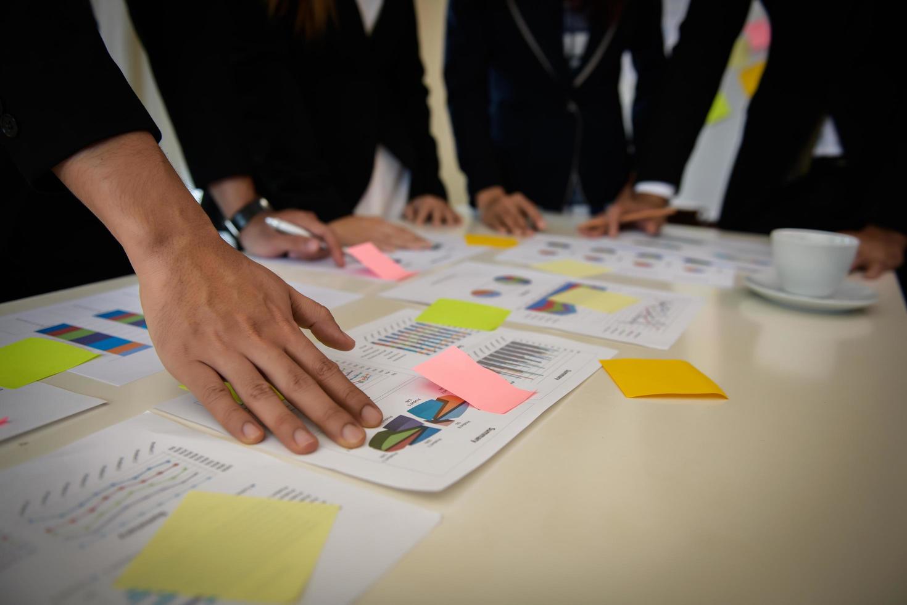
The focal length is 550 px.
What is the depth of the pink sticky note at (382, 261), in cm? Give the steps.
Opposite edges: (345, 249), (411, 274)
Physical span ≈ 12.5 cm
Span in the image = √((411 - 345)² + (274 - 249)²) = 71 px
Depth = focal length × physical span / span in the image = 550 × 12.5 / 71 = 96.8 cm
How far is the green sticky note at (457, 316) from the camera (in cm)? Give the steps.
Opposite edges: (424, 310), (504, 322)
Physical span ≈ 10.8 cm
Span in the image = √((504 - 424)² + (322 - 310)²) = 81 px
Depth = focal length × physical span / span in the image = 550 × 10.8 / 81 = 73.3 cm
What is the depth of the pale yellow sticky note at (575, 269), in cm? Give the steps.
Opposite edges: (539, 263), (604, 273)
Physical span ≈ 12.2 cm
Span in the image = √((604 - 539)² + (273 - 263)²) = 66 px
Depth = focal length × physical span / span in the image = 550 × 12.2 / 66 = 101.7 cm
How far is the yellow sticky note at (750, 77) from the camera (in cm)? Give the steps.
Opposite edges: (762, 61), (749, 97)
Physical span ≈ 21.6 cm
Span in the image = √((762 - 749)² + (97 - 61)²) = 38 px
Depth = focal length × physical span / span in the image = 550 × 21.6 / 38 = 312.6 cm
